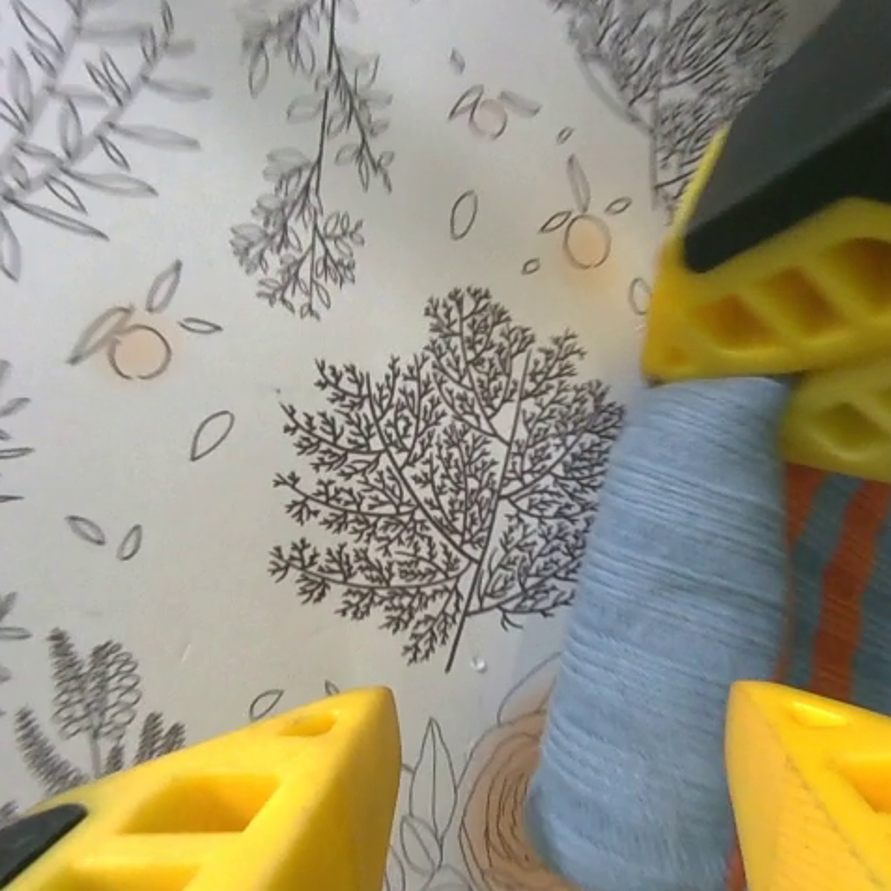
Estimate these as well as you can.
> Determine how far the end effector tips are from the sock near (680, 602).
23 mm
